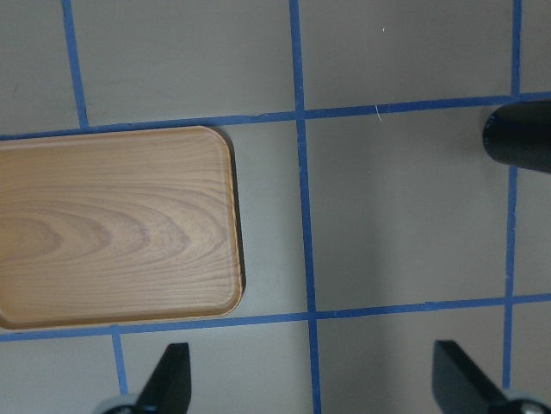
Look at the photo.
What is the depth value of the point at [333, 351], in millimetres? 496 millimetres.
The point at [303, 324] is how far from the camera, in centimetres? 48.9 centimetres.
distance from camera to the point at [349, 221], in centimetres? 46.7 centimetres.
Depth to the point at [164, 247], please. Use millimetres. 468 millimetres.
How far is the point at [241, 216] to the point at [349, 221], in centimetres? 12.6 centimetres.
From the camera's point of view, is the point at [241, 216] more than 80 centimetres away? No.
